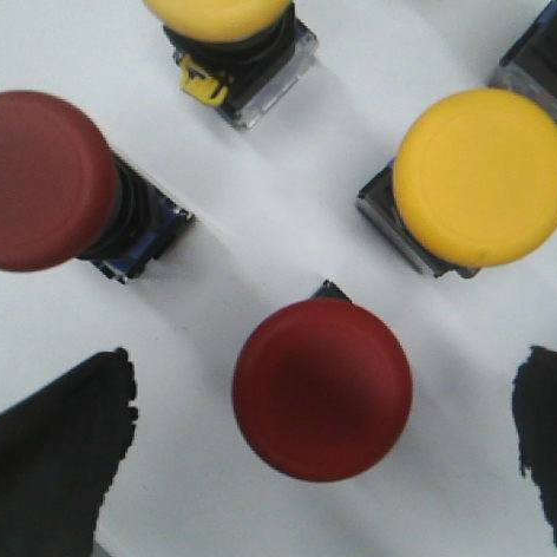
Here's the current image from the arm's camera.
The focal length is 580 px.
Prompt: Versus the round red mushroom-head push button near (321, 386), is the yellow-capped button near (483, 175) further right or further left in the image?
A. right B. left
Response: A

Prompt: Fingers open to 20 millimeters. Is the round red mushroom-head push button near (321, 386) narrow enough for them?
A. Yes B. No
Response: B

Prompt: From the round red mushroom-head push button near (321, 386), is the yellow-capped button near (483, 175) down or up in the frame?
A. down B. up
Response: B

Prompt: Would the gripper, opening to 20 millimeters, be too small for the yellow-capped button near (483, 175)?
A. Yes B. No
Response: A

